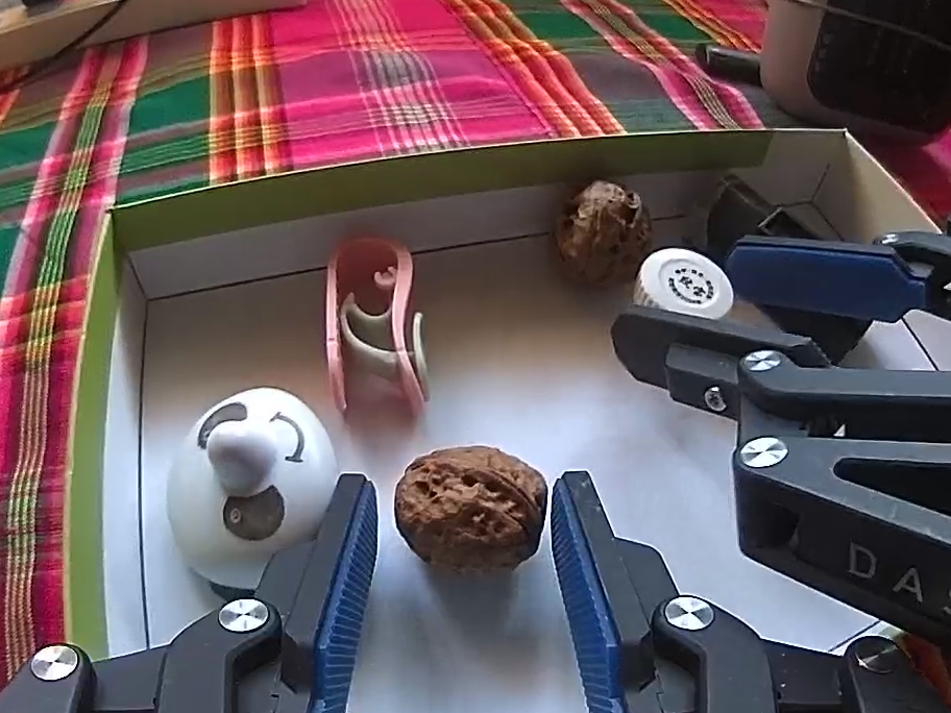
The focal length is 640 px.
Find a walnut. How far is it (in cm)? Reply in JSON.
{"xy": [469, 507], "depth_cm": 11.4}
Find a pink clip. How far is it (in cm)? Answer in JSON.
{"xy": [373, 329], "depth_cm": 15.2}
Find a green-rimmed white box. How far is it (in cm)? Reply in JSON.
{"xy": [99, 350], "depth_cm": 12.6}
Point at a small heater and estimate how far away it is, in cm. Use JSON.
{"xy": [879, 32], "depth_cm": 21.4}
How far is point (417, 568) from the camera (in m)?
0.129
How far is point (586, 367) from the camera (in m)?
0.165
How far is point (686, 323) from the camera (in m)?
0.130
